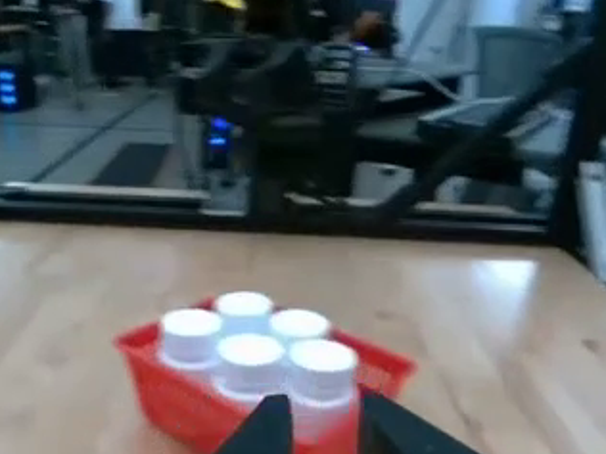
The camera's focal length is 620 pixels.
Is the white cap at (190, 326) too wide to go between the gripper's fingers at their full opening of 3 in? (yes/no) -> No
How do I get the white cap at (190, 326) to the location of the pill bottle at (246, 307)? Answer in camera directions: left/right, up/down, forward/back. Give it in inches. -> Right by 1.3 in, then up by 0.4 in, then forward by 0.8 in
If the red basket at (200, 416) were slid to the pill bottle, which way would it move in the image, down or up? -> Up
